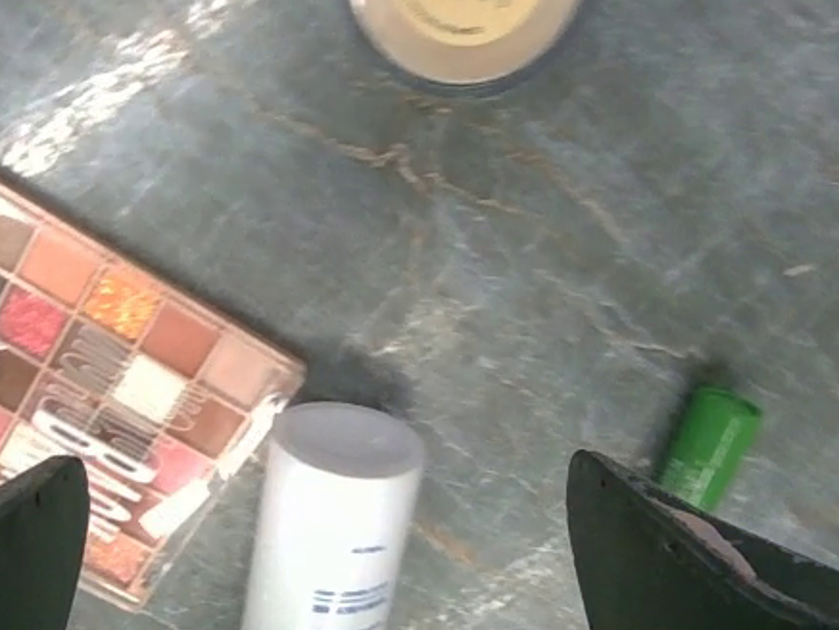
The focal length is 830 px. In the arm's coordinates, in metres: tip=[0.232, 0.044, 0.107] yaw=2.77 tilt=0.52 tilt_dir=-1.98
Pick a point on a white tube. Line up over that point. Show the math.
White tube: at (346, 454)
Where the gripper would land: (318, 317)
Gap right in the picture ≈ 0.007 m
Gap up in the picture ≈ -0.029 m
Picture right, in the arm's axes = (cos(yaw), sin(yaw)) = (cos(2.77), sin(2.77)) = (-0.932, 0.363)
Picture up, in the arm's axes = (-sin(yaw), cos(yaw)) = (-0.363, -0.932)
Move = gap right × picture right + gap up × picture up = 0.007 × (-0.932, 0.363) + (-0.029) × (-0.363, -0.932) = (0.004, 0.030) m
Goal = tip + move = (0.232, 0.044) + (0.004, 0.030) = (0.236, 0.074) m
Length of the move = √(0.004² + 0.030²) = 0.030 m
Already lined up (within 0.02 m)? 0.030 ≥ 0.02, so no
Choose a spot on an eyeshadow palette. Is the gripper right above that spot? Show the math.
Eyeshadow palette: at (52, 354)
Where the gripper would land: (318, 317)
Gap right in the picture ≈ -0.076 m
Gap up in the picture ≈ -0.008 m
Picture right, in the arm's axes = (cos(yaw), sin(yaw)) = (cos(2.77), sin(2.77)) = (-0.932, 0.363)
Picture up, in the arm's axes = (-sin(yaw), cos(yaw)) = (-0.363, -0.932)
Move = gap right × picture right + gap up × picture up = -0.076 × (-0.932, 0.363) + (-0.008) × (-0.363, -0.932) = (0.074, -0.020) m
Goal = tip + move = (0.232, 0.044) + (0.074, -0.020) = (0.306, 0.024) m
Length of the move = √(0.074² + (-0.020)²) = 0.077 m
Lined up (within 0.02 m)? 0.077 ≥ 0.02, so no
